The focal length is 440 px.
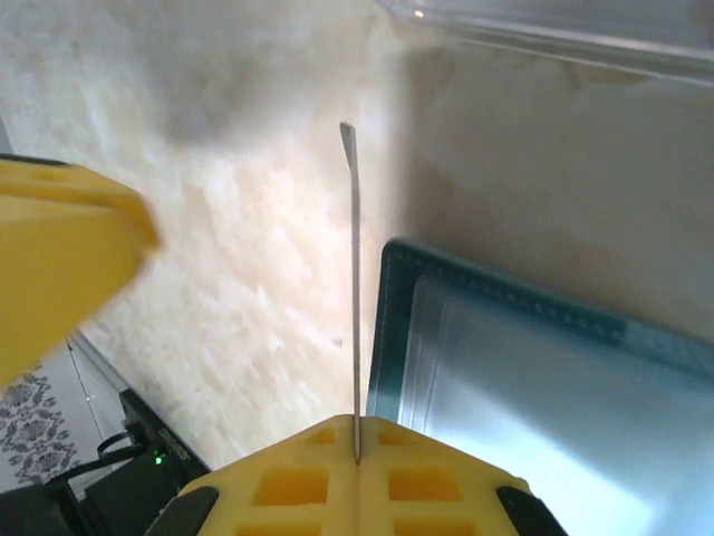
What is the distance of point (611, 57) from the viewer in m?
0.075

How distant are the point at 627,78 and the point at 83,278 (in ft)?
0.352

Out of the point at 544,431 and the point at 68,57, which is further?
the point at 68,57

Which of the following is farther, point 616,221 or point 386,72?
point 386,72

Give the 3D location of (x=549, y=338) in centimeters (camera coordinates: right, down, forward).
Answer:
(4.1, 1.4, 9.2)

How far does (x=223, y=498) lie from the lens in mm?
61

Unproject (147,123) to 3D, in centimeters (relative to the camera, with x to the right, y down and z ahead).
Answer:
(-9.8, -7.0, 20.4)

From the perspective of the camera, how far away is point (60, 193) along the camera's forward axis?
0.099m

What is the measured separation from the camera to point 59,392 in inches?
22.70

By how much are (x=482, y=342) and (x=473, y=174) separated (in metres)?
0.038

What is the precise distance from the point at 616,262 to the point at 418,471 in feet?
0.182

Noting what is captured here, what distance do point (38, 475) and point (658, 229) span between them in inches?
29.40

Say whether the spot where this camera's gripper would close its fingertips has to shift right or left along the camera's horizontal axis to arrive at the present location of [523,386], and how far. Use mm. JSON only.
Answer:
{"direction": "right", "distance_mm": 37}

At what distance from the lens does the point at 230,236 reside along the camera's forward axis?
0.186 m

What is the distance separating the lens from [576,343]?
89 millimetres

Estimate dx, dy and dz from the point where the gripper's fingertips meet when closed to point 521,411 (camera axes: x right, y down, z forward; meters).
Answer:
(0.037, -0.003, 0.007)

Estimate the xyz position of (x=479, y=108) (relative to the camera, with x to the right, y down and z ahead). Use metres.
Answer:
(0.026, -0.035, 0.094)

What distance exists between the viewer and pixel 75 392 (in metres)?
0.587

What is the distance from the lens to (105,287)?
0.090m

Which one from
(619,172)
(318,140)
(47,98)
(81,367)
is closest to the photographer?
(619,172)

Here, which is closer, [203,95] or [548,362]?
[548,362]

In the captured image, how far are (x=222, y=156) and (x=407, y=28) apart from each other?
95 mm

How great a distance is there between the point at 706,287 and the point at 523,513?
2.11 inches

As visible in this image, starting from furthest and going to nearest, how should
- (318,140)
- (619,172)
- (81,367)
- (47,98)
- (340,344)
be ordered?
(81,367), (47,98), (340,344), (318,140), (619,172)

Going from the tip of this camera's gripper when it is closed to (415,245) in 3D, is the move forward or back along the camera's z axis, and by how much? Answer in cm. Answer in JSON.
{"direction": "forward", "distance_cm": 2.1}

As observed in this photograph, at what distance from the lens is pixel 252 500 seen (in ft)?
0.204

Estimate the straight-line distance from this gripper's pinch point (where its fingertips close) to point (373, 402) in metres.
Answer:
0.042
